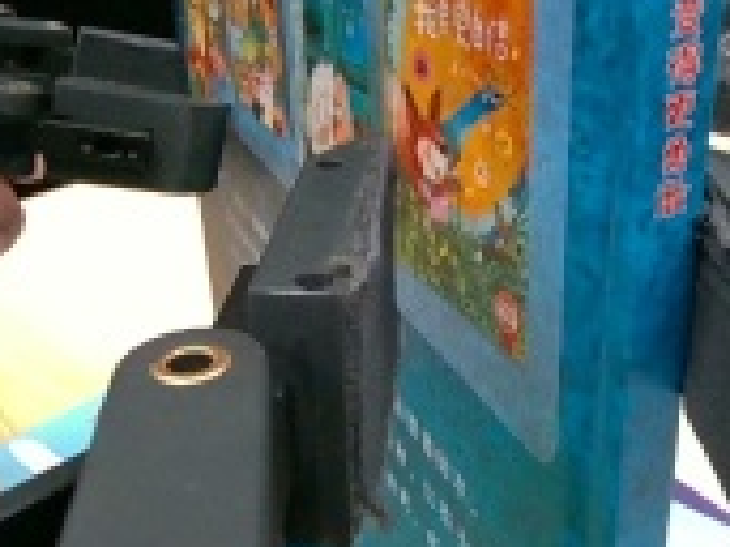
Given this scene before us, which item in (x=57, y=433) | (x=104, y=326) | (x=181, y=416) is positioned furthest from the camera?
(x=104, y=326)

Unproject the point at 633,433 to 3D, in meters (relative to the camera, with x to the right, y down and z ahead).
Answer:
(0.026, 0.016, 0.090)

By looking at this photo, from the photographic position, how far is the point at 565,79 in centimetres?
7.9

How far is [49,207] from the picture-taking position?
0.525 metres

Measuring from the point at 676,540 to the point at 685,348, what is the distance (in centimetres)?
23.7

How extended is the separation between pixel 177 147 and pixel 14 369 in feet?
0.694

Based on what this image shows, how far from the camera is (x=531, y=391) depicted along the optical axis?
98mm

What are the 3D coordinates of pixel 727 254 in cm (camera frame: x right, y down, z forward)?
(3.2, -0.2, 8.0)

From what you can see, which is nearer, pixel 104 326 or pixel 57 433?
pixel 57 433

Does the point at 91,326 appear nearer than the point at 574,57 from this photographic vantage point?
No

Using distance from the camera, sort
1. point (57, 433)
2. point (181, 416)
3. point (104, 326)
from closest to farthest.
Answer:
point (181, 416) < point (57, 433) < point (104, 326)

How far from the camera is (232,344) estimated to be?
0.073 m

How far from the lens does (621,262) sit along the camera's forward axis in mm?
82

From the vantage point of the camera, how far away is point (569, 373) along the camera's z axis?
9.1 centimetres

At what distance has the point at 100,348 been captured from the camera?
0.408 m

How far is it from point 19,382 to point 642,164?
352 millimetres

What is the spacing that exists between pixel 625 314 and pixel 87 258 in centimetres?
42.4

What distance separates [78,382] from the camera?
38.6cm

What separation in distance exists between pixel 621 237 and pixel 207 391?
0.038 metres

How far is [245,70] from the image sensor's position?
0.696ft

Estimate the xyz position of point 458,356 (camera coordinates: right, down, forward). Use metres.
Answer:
(0.012, 0.011, 0.120)

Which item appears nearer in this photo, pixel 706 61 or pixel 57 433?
pixel 706 61

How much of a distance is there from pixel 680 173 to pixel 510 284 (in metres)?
0.023
